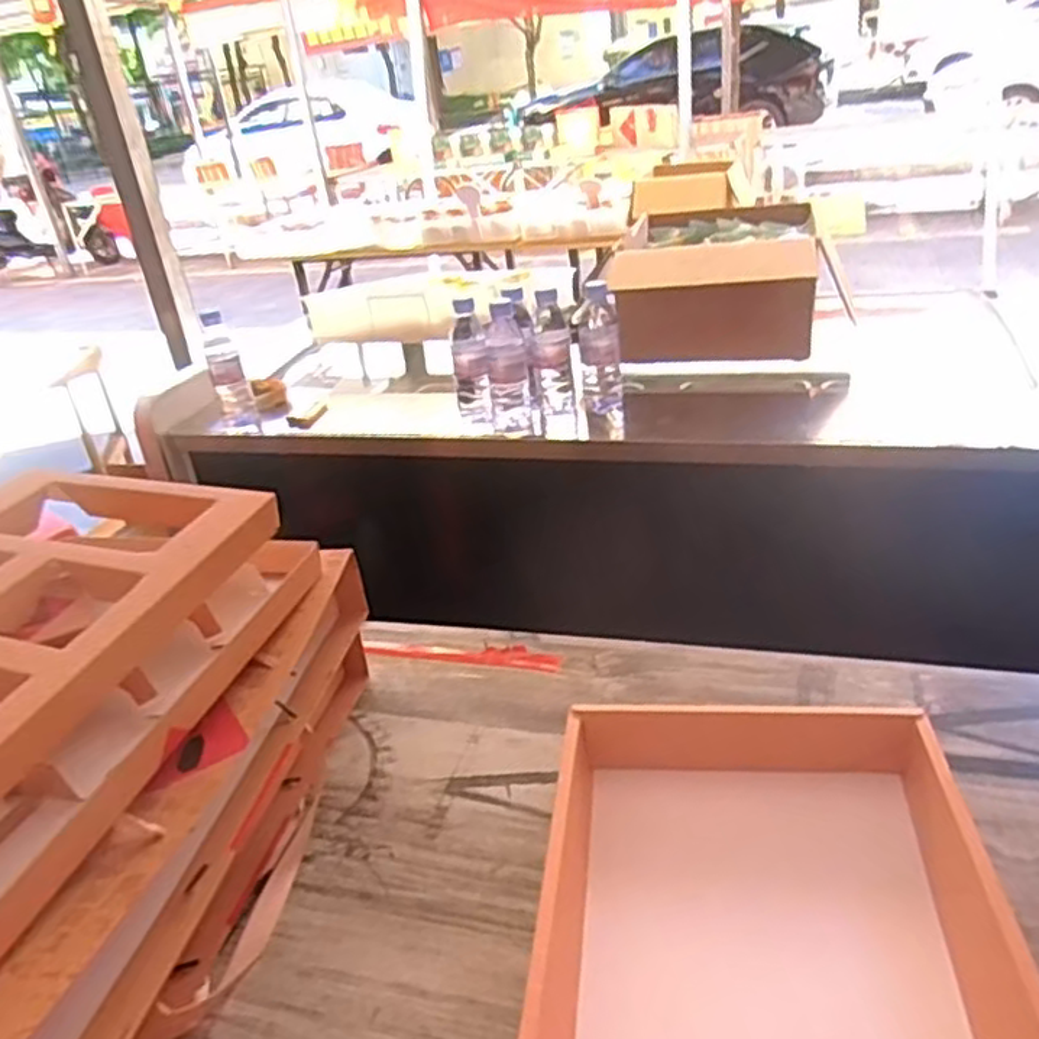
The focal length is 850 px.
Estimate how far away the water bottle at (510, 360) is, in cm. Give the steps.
Opposite edges: (501, 300), (515, 433)
Physical span ≈ 19.5 cm
Apparent span = √((515 - 501)² + (433 - 300)²) = 134 px
Distance = focal length × physical span / apparent span = 850 × 19.5 / 134 = 123.7 cm
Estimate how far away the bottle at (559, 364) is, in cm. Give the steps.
Opposite edges: (543, 288), (566, 439)
Physical span ≈ 22.3 cm
Apparent span = √((566 - 543)² + (439 - 288)²) = 153 px
Distance = focal length × physical span / apparent span = 850 × 22.3 / 153 = 123.9 cm
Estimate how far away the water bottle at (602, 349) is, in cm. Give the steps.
Opposite edges: (592, 280), (608, 438)
Physical span ≈ 22.9 cm
Apparent span = √((608 - 592)² + (438 - 280)²) = 159 px
Distance = focal length × physical span / apparent span = 850 × 22.9 / 159 = 122.4 cm
